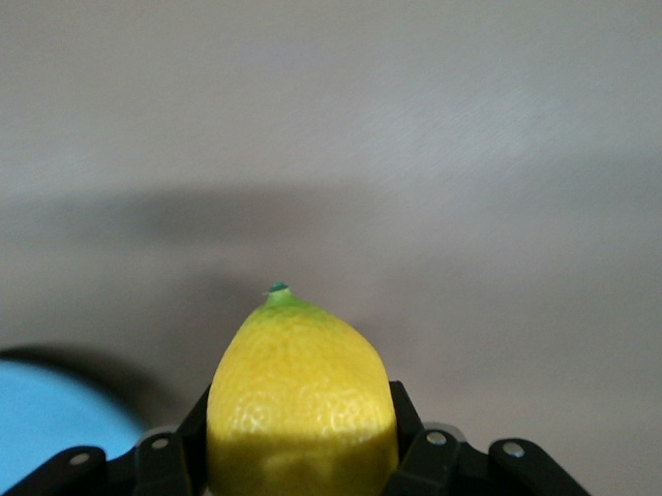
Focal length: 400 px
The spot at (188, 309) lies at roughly 24 centimetres from the camera.
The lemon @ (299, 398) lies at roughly 11 centimetres from the camera.
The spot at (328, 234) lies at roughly 23 centimetres from the camera.
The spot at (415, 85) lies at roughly 22 centimetres from the camera.
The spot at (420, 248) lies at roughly 23 centimetres from the camera.
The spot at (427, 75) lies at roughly 22 centimetres from the camera.
